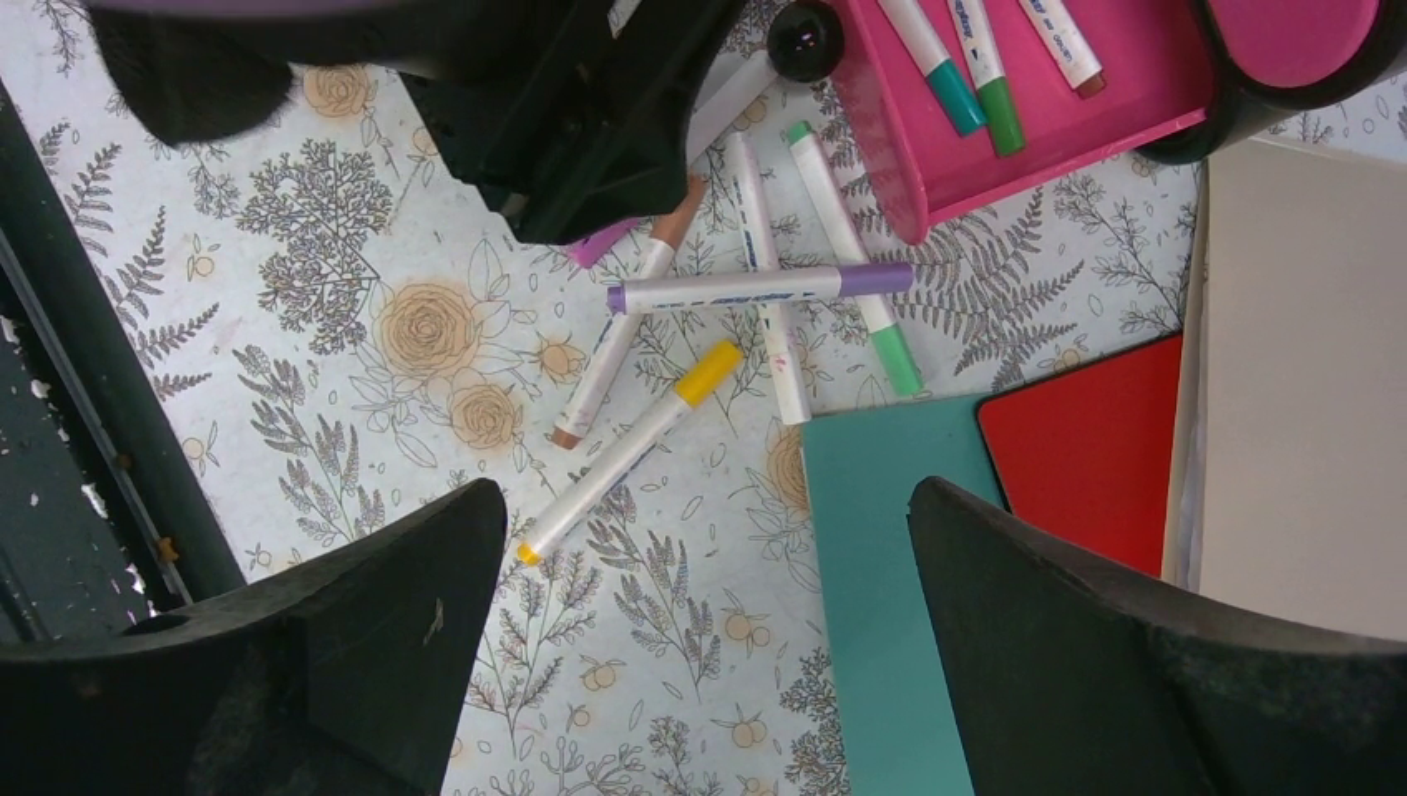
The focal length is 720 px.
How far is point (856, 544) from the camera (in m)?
0.309
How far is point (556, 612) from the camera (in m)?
0.301
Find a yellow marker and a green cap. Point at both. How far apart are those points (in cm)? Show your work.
Yellow marker: at (720, 360), depth ≈ 29.6 cm
Green cap: at (994, 95), depth ≈ 29.3 cm
Difference in the image plane ≈ 15.7 cm
Depth difference = 29.6 - 29.3 = 0.3 cm
Total distance = √(difference in the image plane² + depth difference²) = √(15.7² + 0.3²) = 15.7 cm
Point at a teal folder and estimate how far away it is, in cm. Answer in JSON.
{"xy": [871, 451], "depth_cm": 30.8}
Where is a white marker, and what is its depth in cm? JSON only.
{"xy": [666, 236], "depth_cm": 29.4}
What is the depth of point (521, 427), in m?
0.298
